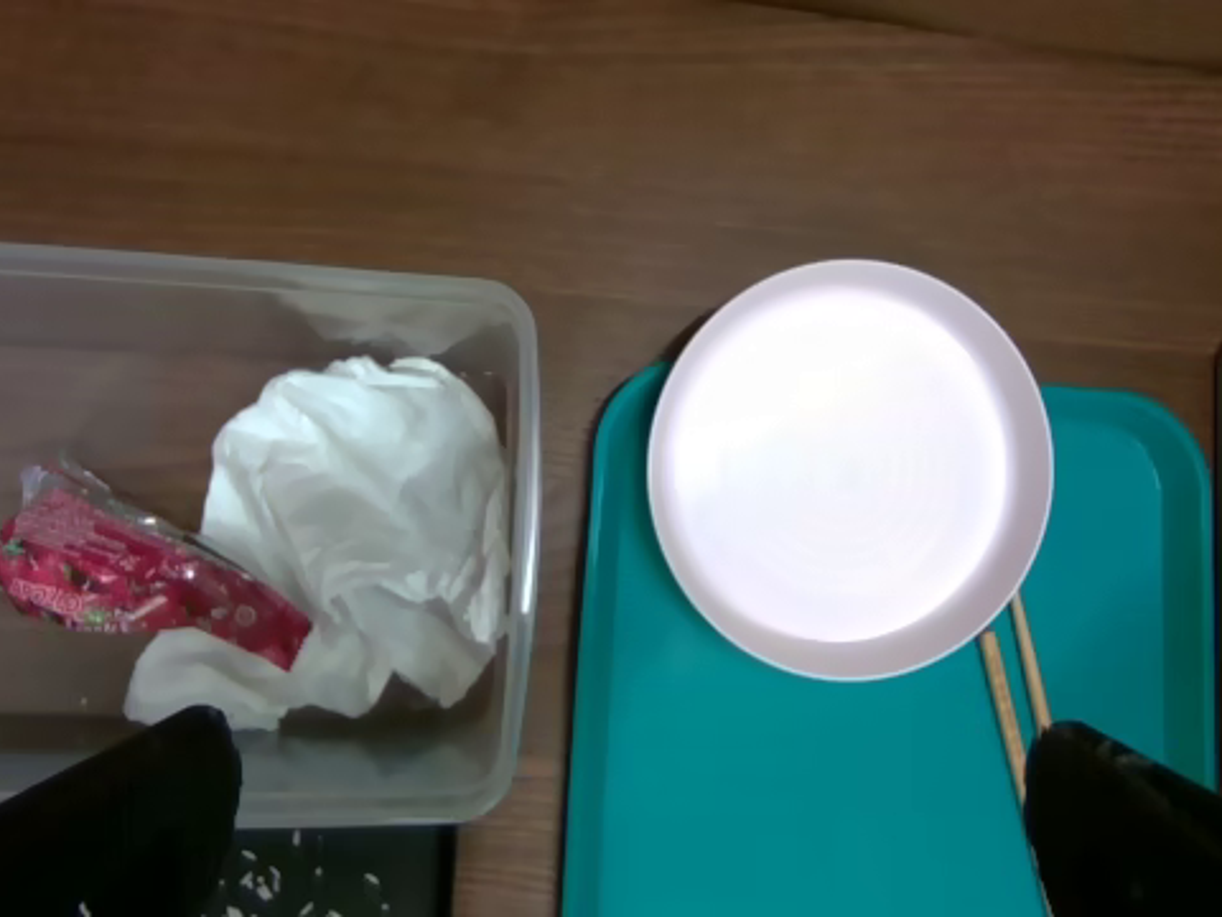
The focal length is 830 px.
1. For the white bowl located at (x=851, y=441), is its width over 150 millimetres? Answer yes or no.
yes
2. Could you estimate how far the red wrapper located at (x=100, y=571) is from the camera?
326 millimetres
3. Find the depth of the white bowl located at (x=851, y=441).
390 millimetres
